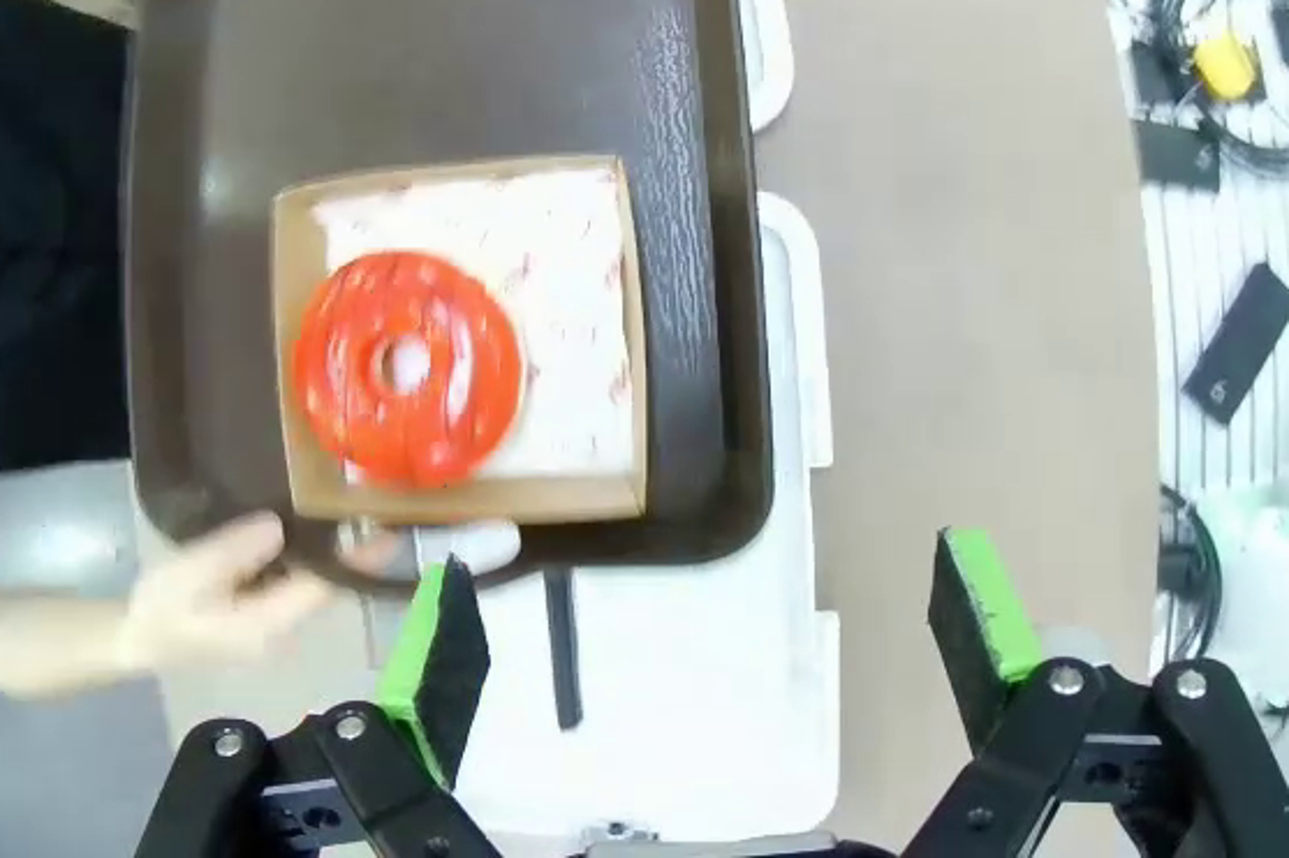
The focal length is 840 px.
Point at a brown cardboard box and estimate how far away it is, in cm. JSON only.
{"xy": [322, 493], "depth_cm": 31.3}
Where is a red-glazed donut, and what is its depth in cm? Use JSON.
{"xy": [426, 435], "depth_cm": 28.8}
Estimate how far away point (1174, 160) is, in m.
0.630
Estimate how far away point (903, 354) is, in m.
0.535
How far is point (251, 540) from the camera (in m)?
0.324
